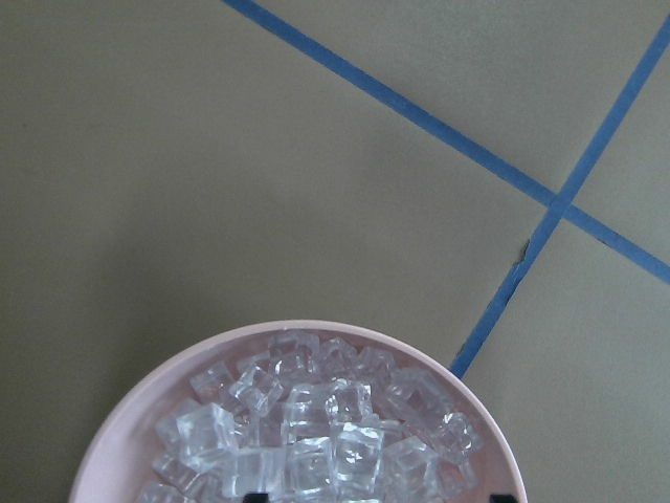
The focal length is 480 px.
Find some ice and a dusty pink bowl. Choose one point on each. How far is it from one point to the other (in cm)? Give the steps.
Ice: pixel (257, 388), depth: about 24.7 cm
Dusty pink bowl: pixel (115, 468), depth: about 23.2 cm
Offset in the image plane: about 7.4 cm
Depth offset = 24.7 - 23.2 = 1.5 cm
Straight-line distance = sqrt(offset in the image plane^2 + depth offset^2) = sqrt(7.4^2 + 1.5^2) = 7.6 cm
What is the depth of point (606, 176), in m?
0.309
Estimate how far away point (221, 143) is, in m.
0.299
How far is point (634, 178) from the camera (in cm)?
31.0
